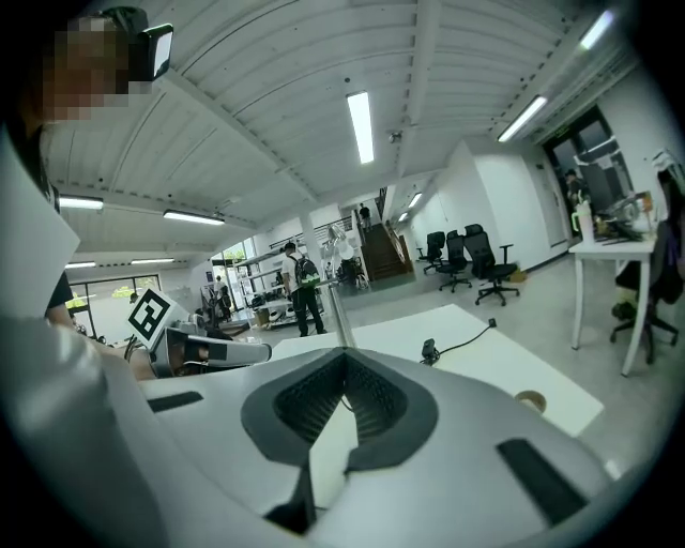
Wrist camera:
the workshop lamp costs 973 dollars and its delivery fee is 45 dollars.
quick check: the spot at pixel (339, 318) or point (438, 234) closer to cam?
The spot at pixel (339, 318).

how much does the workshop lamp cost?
the workshop lamp costs 973 dollars.

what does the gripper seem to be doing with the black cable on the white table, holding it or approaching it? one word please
approaching

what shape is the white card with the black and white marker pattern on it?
it's a square, tilted so it looks like a diamond.

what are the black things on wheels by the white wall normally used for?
they're office chairs, used for sitting on.

